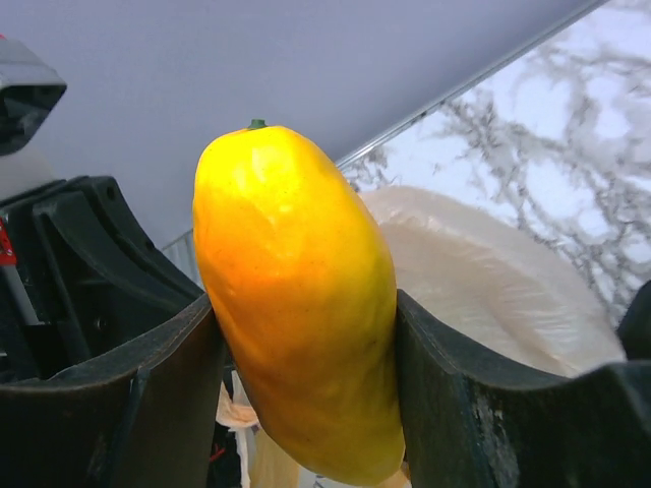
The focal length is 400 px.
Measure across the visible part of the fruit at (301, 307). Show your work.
Physical size ≈ 5.2 cm
Edges: (225, 338), (394, 270)
Apparent size = √((394 - 225)² + (338 - 270)²) = 182 px
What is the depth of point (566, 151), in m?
0.427
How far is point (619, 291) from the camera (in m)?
0.341
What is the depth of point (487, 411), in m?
0.061
